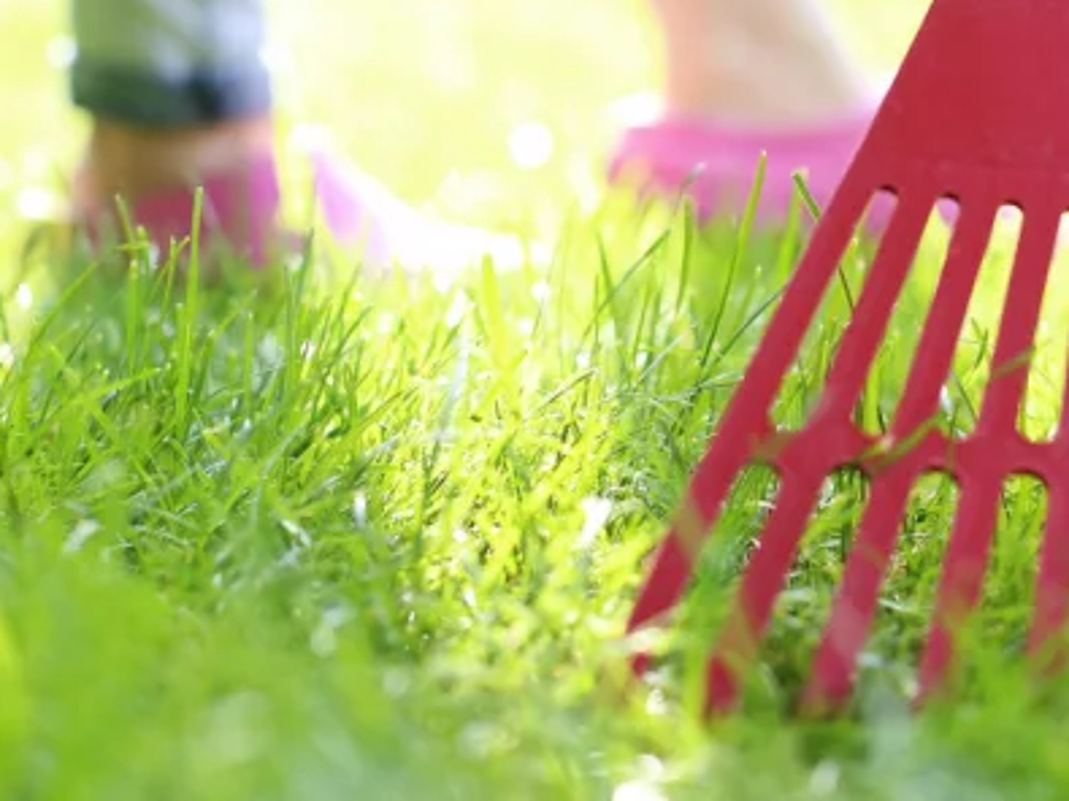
- the pink sandal seen at <263, 215> to the rake tine seen at <861, 585> depth separation: 0.43 m
- distance camera to the rolled jeans cuff seen at <169, 96>: 1.52 m
- depth at the spot at <953, 188>: 1.21 m
- camera proximity the spot at <1021, 117> vs the spot at <147, 171>: The spot at <1021, 117>
- the spot at <618, 455> depth from viewpoint: 1.28 m
- point-to-point distance the pink sandal seen at <263, 215>–the rake tine seen at <861, 585>: 0.52 m
